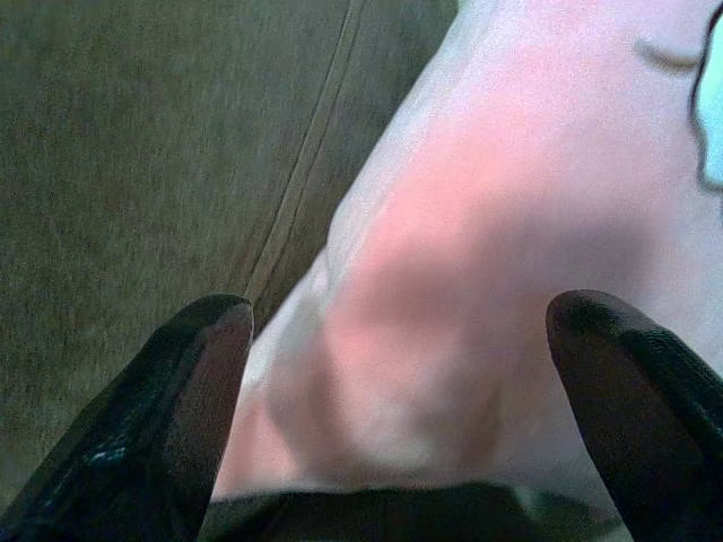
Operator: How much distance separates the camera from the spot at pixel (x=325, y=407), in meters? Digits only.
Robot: 0.141
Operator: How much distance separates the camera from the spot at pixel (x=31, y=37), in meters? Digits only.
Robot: 0.149
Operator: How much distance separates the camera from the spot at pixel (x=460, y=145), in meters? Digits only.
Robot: 0.129
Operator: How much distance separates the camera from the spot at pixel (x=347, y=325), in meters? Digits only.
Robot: 0.133
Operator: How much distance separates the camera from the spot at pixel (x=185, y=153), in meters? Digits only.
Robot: 0.142
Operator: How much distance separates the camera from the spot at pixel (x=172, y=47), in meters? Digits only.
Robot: 0.145
